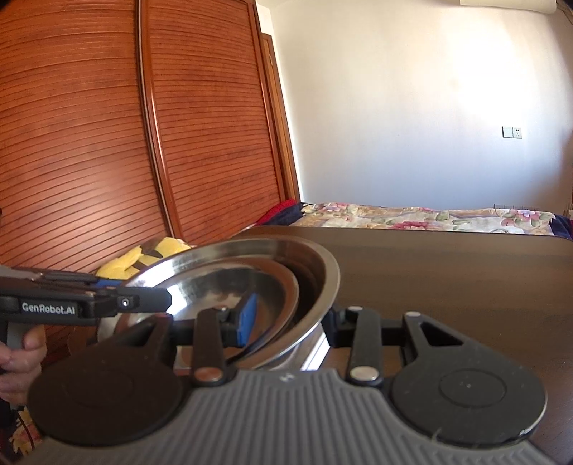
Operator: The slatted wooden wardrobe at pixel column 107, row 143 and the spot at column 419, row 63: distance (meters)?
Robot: 2.049 metres
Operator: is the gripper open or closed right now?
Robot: open, with a gap between the fingers
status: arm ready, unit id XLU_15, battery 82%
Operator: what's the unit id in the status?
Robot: XLU_15
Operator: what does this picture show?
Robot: a black gripper at a tilted metal bowl above a dark brown surface, in a room with a slatted wooden unit and a pale wall.
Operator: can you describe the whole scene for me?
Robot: a shiny metal bowl is tilted on its side near the black gripper, over a wide dark brown surface. a tall reddish-brown slatted wooden unit stands on the left, with something yellow in front of it. at the back there's a strip of floral fabric along the far edge, and a plain pale wall with a small white outlet.
